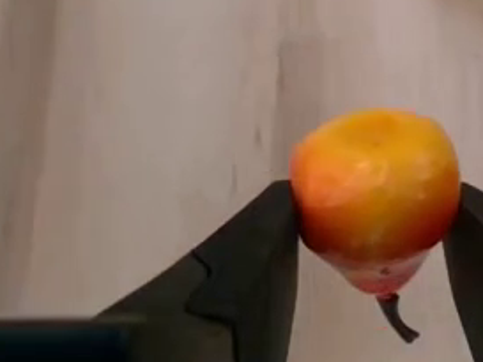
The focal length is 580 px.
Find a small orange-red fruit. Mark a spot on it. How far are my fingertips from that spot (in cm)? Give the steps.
Where the fingertips would meet: at (374, 212), depth ≈ 11.0 cm
Small orange-red fruit: at (374, 182), depth ≈ 8.8 cm
Ahead = object depth - fingertip depth = 8.8 - 11.0 = -2.2 cm
Right of the fingertips ≈ -0.2 cm
Down from the fingertips ≈ -0.8 cm
Straight-line distance = sqrt(ahead^2 + right^2 + down^2) = sqrt((-2.2)^2 + (-0.2)^2 + (-0.8)^2) = 2.3 cm
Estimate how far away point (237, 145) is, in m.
0.255
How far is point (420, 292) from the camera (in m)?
0.235
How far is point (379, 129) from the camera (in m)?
0.093
